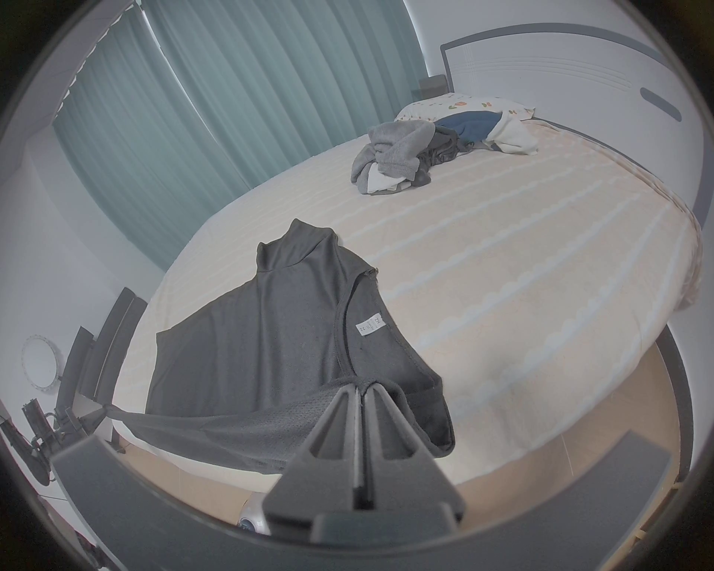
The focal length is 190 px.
Pixel (411,145) appears at a camera distance of 0.343 m.
The distance from pixel (428,171) to pixel (266,305) is 0.472 m.
Along the camera's viewing axis, pixel (282,310) is 0.289 m out.
Pixel (233,365) has a depth from the camera of 0.256 m.
